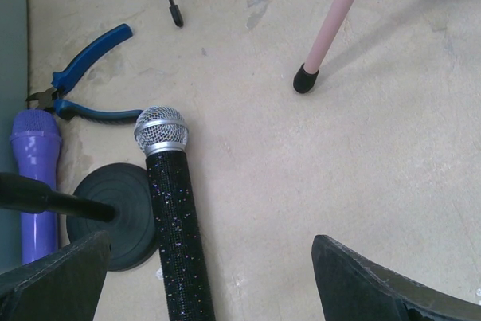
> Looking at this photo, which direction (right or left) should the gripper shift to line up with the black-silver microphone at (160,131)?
Left
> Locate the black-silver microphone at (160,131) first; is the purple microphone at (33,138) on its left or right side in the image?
Left
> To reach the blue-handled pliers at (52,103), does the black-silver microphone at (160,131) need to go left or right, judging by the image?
Left
